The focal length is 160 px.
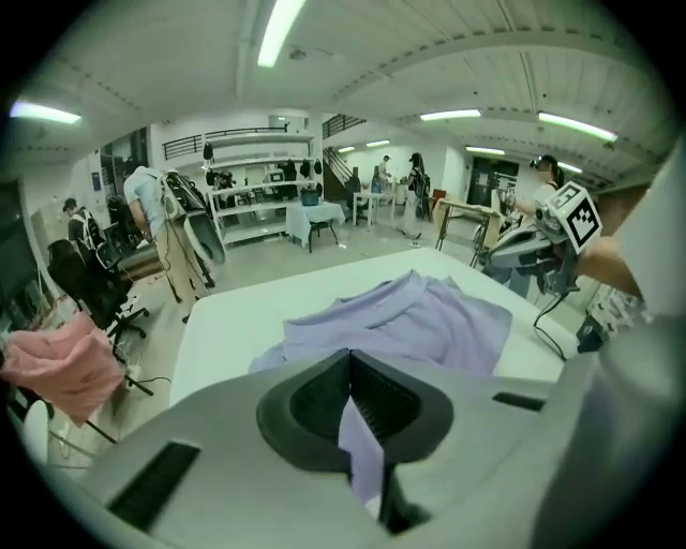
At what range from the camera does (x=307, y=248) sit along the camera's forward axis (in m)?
2.56

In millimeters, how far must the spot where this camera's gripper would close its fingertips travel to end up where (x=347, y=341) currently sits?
133

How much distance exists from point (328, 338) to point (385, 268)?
0.29m

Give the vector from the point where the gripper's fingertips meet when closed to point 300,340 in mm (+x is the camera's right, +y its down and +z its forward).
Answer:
(-78, 53, 122)

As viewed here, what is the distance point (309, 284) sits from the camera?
39.0 cm

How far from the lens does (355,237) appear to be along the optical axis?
9.826ft

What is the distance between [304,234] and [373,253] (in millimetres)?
1055

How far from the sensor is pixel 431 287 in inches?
13.49

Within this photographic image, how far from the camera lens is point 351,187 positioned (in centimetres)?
362.7

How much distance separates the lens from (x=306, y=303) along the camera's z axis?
0.33 m

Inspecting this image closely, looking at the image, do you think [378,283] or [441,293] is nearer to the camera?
[441,293]

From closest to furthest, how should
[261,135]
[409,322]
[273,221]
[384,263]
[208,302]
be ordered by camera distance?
[409,322] → [208,302] → [384,263] → [261,135] → [273,221]

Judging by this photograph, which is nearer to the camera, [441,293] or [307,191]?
[441,293]

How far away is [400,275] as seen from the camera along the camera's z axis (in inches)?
16.90

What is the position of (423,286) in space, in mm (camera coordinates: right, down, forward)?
(176, 35, 346)

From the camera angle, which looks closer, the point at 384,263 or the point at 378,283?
the point at 378,283

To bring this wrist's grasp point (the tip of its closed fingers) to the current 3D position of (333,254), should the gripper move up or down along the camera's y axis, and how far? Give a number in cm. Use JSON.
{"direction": "up", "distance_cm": 30.1}

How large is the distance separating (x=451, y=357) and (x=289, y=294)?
34.0 cm

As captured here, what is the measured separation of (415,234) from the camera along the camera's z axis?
132.13 inches

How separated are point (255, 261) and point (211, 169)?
5.305 ft

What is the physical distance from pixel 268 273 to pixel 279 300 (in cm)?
176.7

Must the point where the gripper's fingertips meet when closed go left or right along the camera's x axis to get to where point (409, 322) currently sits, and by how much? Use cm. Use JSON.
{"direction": "right", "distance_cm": 10.3}

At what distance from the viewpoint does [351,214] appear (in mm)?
4179

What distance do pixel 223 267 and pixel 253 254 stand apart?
50.1 centimetres

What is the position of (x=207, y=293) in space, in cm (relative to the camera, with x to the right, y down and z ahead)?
(-149.5, 23.7, 142.3)

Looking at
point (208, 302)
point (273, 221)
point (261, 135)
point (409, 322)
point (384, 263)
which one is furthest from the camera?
point (273, 221)

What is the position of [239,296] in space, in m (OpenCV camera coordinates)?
(-0.251, 0.059, 0.339)
